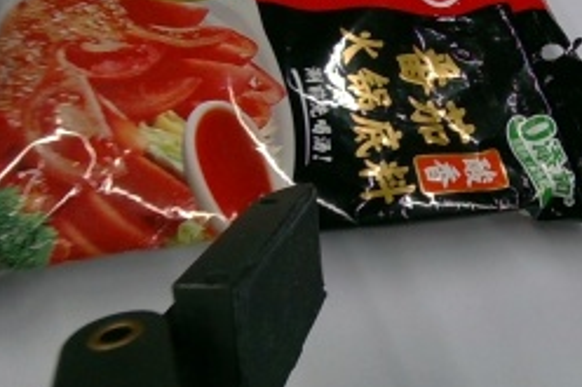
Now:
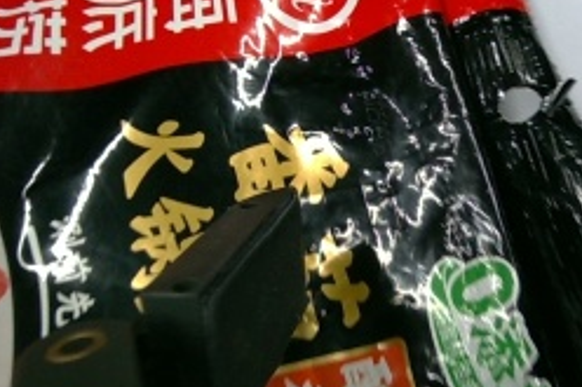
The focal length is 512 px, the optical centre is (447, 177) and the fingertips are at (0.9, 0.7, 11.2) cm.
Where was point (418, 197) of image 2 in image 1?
[498, 88]
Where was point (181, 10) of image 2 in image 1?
out of view
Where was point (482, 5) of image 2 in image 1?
[528, 5]
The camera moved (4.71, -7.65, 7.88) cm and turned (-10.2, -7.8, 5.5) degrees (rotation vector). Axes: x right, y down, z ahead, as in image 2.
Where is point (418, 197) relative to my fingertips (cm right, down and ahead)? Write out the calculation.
In image 1: (498, 88)
Lens distortion: small
Corrected for the turn = (498, 88) rotated by (10.2, 7.8, -5.5) degrees = (560, -22)
Shift in y = -22 - 197 = -219 px
Pixels from centre = -22 - 177 = -199 px
Depth = (focal length · move down - pixels from centre · move ahead) / shift = (512 · (-7.65) - (-199) · 7.88) / (-219) = (-3916.8 - (-1568.12)) / (-219) = -2348.68 / (-219) = 10.7 cm
Right of the camera = (x - centre x) · depth / focal length = (418 - 447) · 10.7 / 512 = -0.6 cm
Down from the camera = (y - centre y) · depth / focal length = (197 - 177) · 10.7 / 512 = 0.4 cm
From the fingertips = (right, down, depth) - fingertips = (-0.6, 0.4, 10.7) - (0.9, 0.7, 11.2) = (-1.5, -0.3, -0.5) cm
Is that point where the fingertips would close? yes
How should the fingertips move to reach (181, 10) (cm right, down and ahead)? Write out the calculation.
In image 1: out of view, so can't triangulate
Depth by eye ≈ 11.9 cm
Right of the camera = (x - centre x) · depth / focal length = (181 - 447) · 11.9 / 512 = -6.2 cm
Down from the camera = (y - centre y) · depth / focal length = (10 - 177) · 11.9 / 512 = -3.9 cm
From the fingertips = (right, down, depth) - fingertips = (-6.2, -3.9, 11.9) - (0.9, 0.7, 11.2) = (-7.1, -4.6, 0.7) cm
Is that point where the fingertips would close? no
